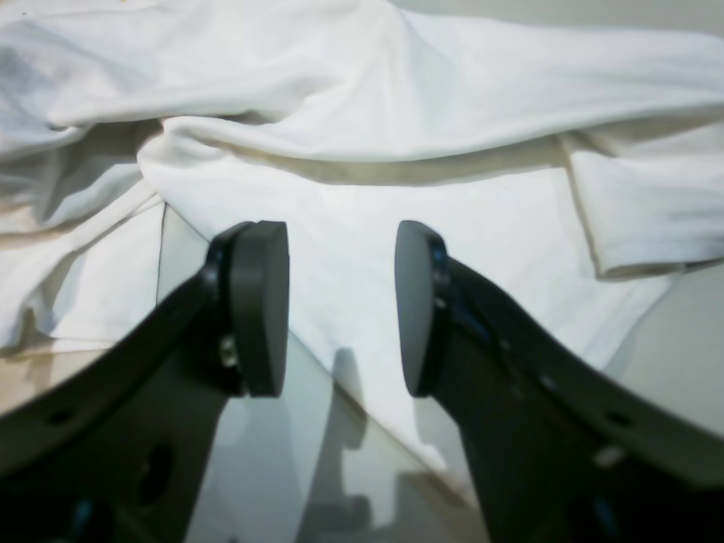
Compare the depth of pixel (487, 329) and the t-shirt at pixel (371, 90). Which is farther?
The t-shirt at pixel (371, 90).
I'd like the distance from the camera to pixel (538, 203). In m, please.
Approx. 0.227 metres.
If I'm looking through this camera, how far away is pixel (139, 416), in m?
Approx. 0.062 metres.
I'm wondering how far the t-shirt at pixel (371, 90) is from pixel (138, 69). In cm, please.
Approx. 15.6 centimetres.
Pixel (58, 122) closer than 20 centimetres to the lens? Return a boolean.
False
